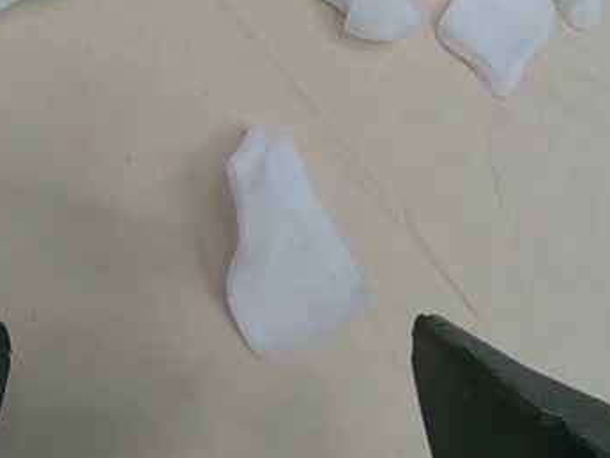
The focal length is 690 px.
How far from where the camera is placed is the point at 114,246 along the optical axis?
19.9 cm

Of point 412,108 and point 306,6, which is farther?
point 412,108

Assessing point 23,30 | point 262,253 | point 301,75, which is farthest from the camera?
point 301,75

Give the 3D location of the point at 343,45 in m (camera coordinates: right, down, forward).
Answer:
(0.014, -0.069, 0.259)

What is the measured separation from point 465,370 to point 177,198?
0.120m

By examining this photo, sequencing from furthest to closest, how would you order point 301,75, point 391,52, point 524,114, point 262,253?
point 524,114 > point 391,52 > point 301,75 > point 262,253

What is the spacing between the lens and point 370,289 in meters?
0.251

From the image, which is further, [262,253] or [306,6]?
[306,6]

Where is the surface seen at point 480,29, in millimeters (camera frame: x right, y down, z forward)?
(74, -85, 297)

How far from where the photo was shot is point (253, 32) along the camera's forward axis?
23.7 centimetres

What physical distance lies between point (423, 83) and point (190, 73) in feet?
0.340

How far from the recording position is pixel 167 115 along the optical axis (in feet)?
0.702

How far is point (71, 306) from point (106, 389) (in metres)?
0.026

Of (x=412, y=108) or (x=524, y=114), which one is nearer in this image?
(x=412, y=108)

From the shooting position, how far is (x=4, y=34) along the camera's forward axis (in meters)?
0.188

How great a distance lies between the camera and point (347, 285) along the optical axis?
23.5cm

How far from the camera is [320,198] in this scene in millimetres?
243

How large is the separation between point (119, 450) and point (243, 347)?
0.161 ft

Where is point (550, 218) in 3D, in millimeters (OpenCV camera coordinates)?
(108, -5, 314)

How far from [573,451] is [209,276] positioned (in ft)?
0.481

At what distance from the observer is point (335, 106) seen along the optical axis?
253mm

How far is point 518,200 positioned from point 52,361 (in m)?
0.206

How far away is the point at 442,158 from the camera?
0.921ft
